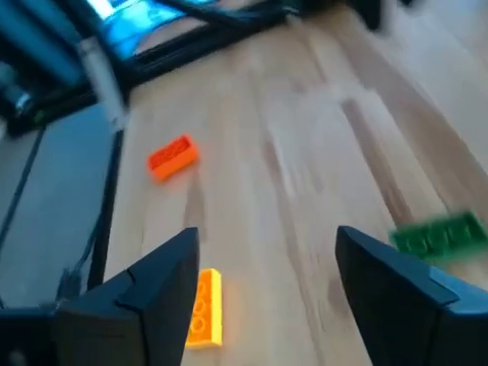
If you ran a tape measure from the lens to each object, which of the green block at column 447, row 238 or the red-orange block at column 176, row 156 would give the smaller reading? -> the green block
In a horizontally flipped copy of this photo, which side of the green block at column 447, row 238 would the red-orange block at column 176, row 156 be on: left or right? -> right
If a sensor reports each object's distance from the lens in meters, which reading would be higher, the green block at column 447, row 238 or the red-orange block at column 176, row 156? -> the red-orange block
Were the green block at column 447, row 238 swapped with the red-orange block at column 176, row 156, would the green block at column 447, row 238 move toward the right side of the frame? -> no
